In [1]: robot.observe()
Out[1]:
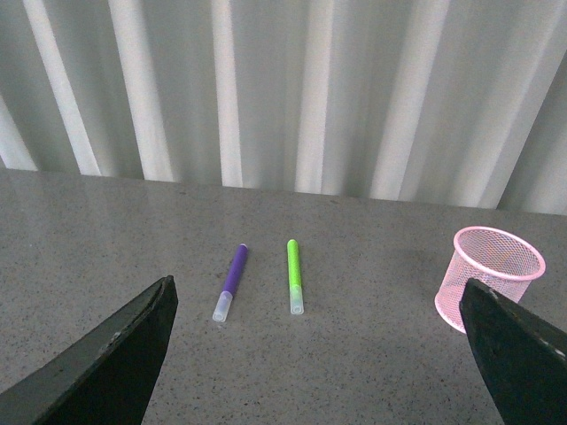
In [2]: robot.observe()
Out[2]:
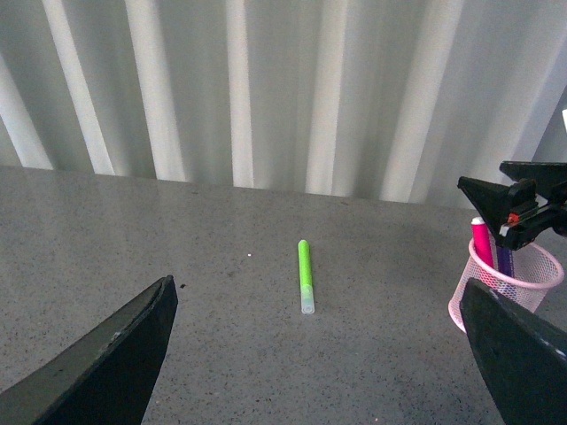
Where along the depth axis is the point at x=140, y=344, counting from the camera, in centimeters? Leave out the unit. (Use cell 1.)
7.9
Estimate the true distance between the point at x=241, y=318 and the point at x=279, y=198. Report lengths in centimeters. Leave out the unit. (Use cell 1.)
29.8
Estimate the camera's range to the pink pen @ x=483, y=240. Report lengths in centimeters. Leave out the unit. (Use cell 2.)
37.2
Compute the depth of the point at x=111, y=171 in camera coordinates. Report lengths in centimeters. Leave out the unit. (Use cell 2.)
71.2
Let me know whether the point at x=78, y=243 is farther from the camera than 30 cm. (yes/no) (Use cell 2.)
yes
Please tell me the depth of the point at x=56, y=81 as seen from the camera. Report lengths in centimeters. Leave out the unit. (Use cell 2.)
64.9
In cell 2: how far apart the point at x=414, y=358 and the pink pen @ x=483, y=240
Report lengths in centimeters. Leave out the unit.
14.6
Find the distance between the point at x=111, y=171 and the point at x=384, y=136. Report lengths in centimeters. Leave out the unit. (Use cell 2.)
54.3
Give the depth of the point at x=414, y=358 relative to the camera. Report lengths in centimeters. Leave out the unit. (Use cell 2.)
37.8
